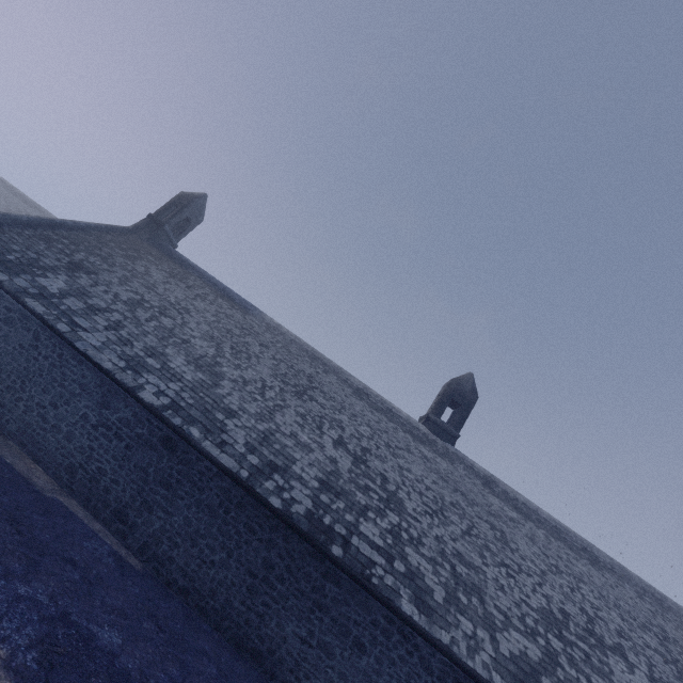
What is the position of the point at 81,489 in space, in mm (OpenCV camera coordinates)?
(-6890, 3919, 9055)

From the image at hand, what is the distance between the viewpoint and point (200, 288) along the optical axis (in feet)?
56.6

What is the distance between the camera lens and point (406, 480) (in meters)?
12.8

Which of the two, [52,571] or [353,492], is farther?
[353,492]

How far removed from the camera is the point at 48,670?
15.3 feet

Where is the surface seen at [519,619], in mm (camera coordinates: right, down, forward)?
(5175, 8096, 9945)

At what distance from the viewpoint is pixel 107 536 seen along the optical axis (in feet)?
27.9

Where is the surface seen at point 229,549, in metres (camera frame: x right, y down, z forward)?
(-2.86, 5.33, 8.77)

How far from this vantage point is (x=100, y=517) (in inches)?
348

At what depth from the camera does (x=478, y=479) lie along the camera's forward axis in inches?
615

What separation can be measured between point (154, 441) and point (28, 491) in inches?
106

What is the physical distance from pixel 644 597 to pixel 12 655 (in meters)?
20.4

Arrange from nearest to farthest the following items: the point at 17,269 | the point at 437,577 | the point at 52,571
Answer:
the point at 52,571 → the point at 437,577 → the point at 17,269

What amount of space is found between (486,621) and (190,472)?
906 centimetres

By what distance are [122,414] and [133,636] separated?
5.49 m

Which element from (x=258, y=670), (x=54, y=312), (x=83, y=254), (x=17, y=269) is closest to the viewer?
(x=258, y=670)

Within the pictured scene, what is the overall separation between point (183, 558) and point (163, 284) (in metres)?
11.6

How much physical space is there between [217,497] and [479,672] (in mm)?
7596

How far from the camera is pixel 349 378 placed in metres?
17.3

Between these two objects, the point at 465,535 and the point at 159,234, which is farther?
the point at 159,234

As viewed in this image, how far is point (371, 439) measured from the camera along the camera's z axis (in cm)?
1395

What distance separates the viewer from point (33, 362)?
33.6 ft

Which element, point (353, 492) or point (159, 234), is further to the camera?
point (159, 234)
